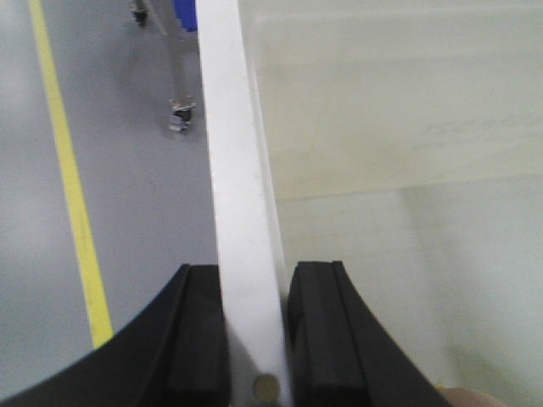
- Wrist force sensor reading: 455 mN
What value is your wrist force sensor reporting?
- 455 mN
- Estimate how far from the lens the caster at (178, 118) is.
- 1.49 metres.
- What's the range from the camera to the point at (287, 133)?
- 0.28 metres.
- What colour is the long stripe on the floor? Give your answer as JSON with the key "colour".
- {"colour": "yellow"}
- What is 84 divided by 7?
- 84 divided by 7 is 12.
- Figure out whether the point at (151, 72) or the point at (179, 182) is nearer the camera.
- The point at (179, 182).
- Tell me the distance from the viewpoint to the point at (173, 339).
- 0.08 metres.
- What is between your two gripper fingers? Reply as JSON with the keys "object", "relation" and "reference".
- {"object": "edge of the pale container", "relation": "between", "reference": "gripper fingers"}
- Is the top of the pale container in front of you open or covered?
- The top of the container is open.
